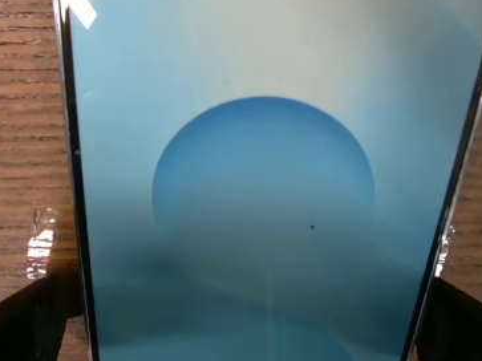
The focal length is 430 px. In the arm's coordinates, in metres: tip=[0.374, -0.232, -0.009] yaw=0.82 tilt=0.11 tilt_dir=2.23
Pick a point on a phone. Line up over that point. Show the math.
Phone: at (279, 48)
Spot straight below the gripper: (239, 300)
Error right in the picture: about 0.005 m
Error up in the picture: about 0.056 m
Picture right, in the arm's axes = (cos(yaw), sin(yaw)) = (cos(0.82), sin(0.82)) = (0.682, 0.731)
Picture up, in the arm's axes = (-sin(yaw), cos(yaw)) = (-0.731, 0.682)
Move = error right * picture right + error up * picture up = 0.005 * (0.682, 0.731) + 0.056 * (-0.731, 0.682) = (-0.038, 0.042) m
Target = tip + move = (0.374, -0.232) + (-0.038, 0.042) = (0.336, -0.190) m
Length of the move = sqrt((-0.038)^2 + 0.042^2) = 0.057 m
Already lined up (within 0.02 m)? 0.057 >= 0.02, so no
